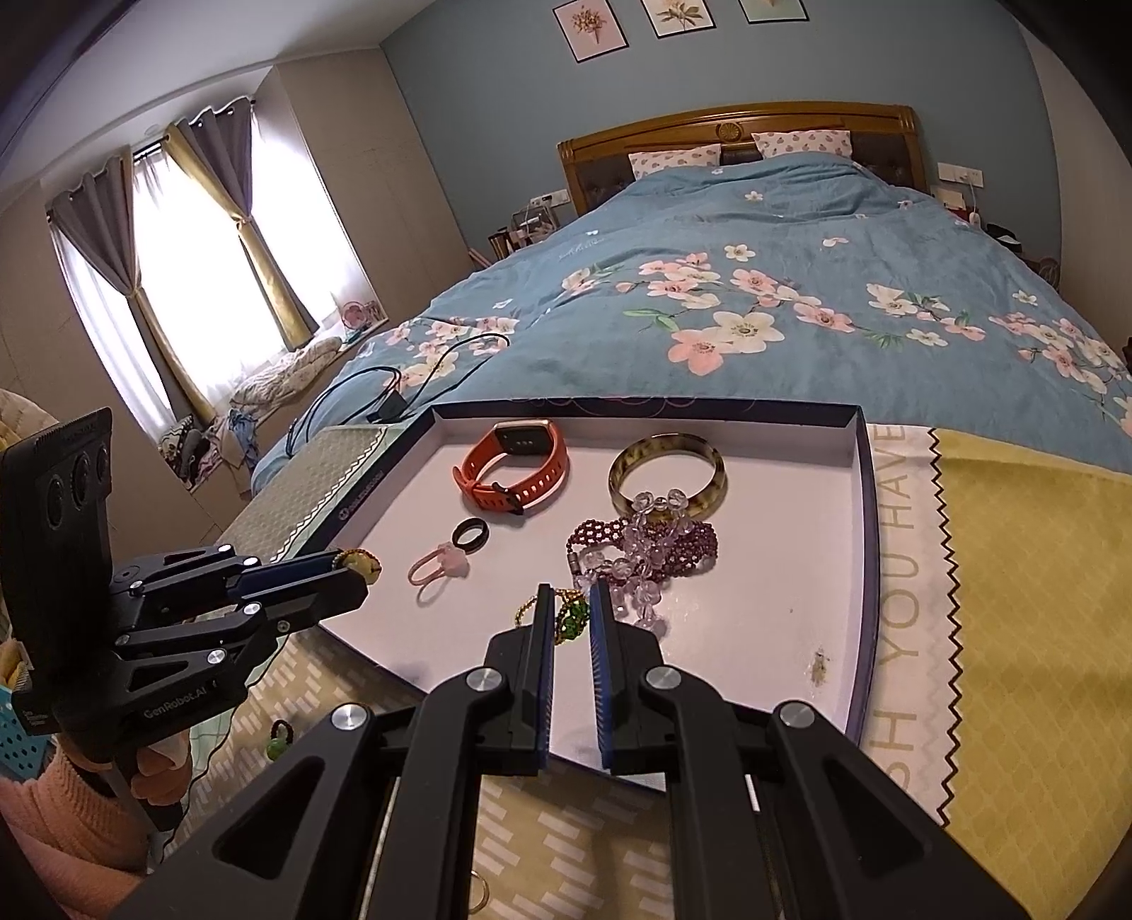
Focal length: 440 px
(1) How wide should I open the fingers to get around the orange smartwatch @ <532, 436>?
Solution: 66 mm
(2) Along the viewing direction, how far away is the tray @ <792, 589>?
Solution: 160 mm
